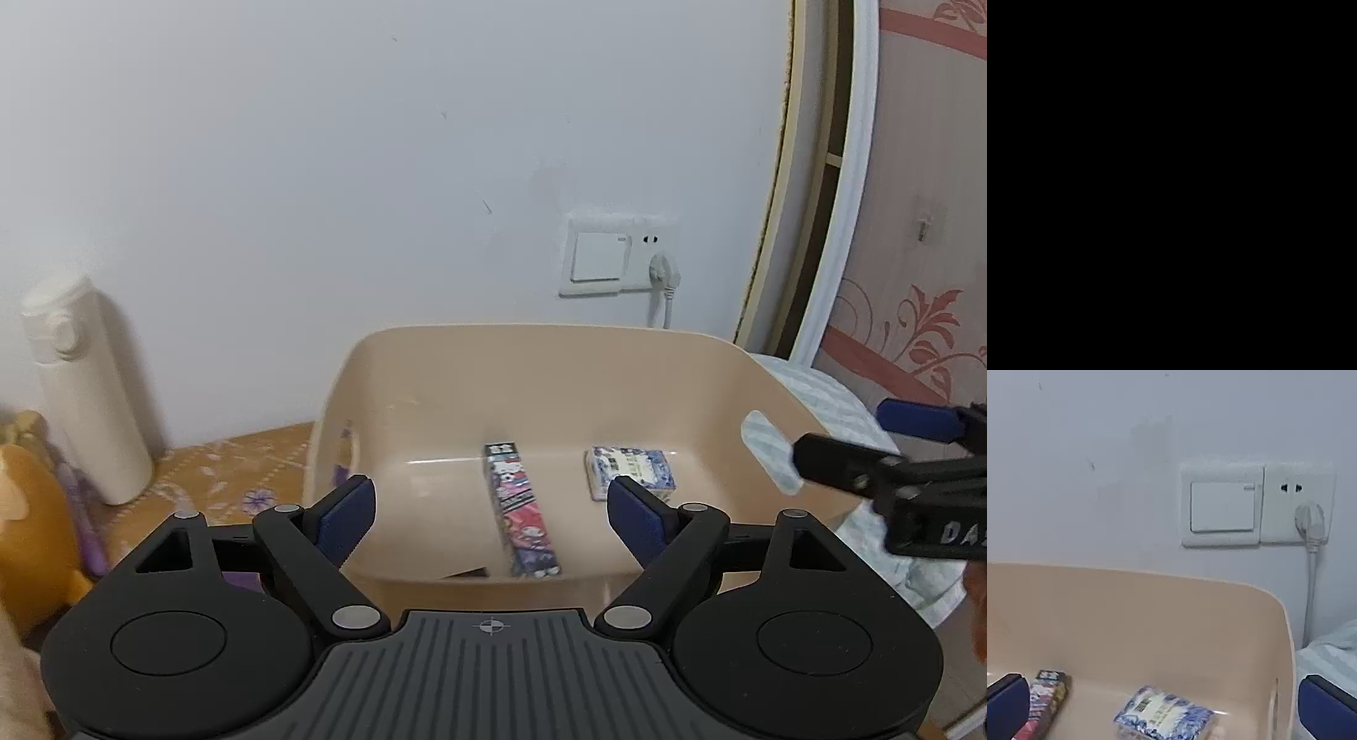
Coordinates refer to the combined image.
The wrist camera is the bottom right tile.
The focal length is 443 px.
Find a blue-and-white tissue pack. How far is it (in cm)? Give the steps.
Location: (1164, 721)
Edges: (1124, 706), (1205, 739)
Size in the image = √((1205 − 1124)² + (739 − 706)²) = 87 px
Real size ≈ 6.6 cm
Depth = focal length × real size / size in the image = 443 × 6.6 / 87 = 33.6 cm
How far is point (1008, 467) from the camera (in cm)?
40.9
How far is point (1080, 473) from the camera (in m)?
0.42
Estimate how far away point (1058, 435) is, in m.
0.40
